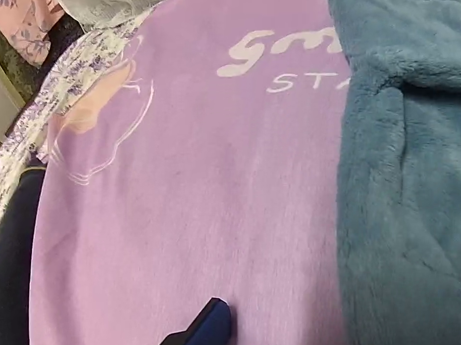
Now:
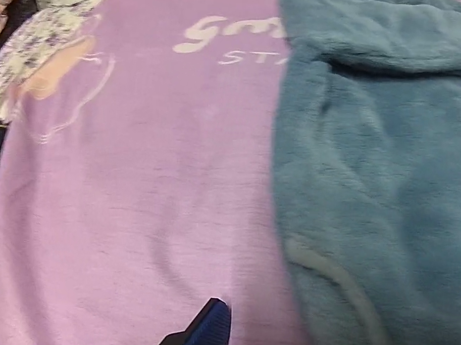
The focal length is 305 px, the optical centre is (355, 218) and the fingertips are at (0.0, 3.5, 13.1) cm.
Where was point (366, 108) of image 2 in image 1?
[451, 151]
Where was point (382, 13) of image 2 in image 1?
[453, 15]
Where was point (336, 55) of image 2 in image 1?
[408, 77]
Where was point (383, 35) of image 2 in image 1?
[459, 44]
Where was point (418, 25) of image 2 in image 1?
out of view
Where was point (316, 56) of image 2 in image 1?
[384, 81]
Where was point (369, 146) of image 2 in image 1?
[458, 197]
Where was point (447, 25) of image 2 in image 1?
out of view
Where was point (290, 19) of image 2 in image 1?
[347, 31]
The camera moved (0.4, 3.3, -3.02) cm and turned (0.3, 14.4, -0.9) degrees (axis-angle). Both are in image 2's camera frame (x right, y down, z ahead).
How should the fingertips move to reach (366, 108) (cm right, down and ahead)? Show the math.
Same point in image 1: (451, 151)
Lens distortion: small
Without the rotation = (451, 151) rotated by (-0.3, -14.4, 0.9) degrees = (372, 157)
Disparity in y = 157 - 108 = 49 px
Pixels from centre = 157 - 218 = -61 px
Depth = (focal length * move down - pixels from centre * move ahead) / disparity = (305 * 3.3 - (-61) * (-3.02)) / 49 = (1006.5 - 184.22) / 49 = 822.28 / 49 = 16.8 cm
Right of the camera ~ 0.6 cm
Down from the camera ~ -6.4 cm
From the fingertips = (right, down, depth) - fingertips = (0.6, -6.4, 16.8) - (0.0, 3.5, 13.1) = (0.6, -9.9, 3.7) cm
Between the fingers? no
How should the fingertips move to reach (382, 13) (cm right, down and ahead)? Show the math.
Same point in image 1: (453, 15)
Lens distortion: too large to triangulate
Depth by eye ~ 23.1 cm
Right of the camera ~ 2.5 cm
Down from the camera ~ -18.8 cm
From the fingertips = (right, down, depth) - fingertips = (2.5, -18.8, 23.1) - (0.0, 3.5, 13.1) = (2.5, -22.3, 10.0) cm
Between the fingers? no
